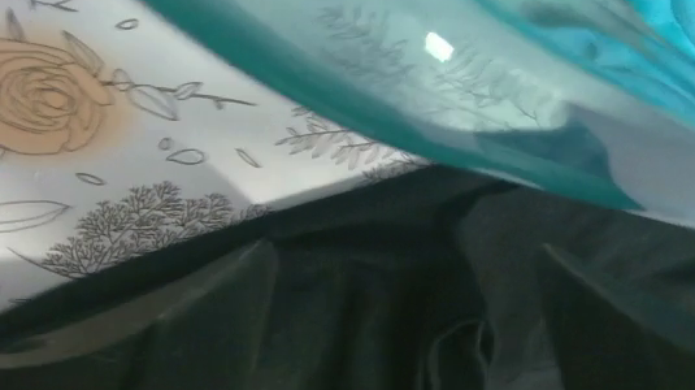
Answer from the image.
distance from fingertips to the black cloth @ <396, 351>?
6.6 cm.
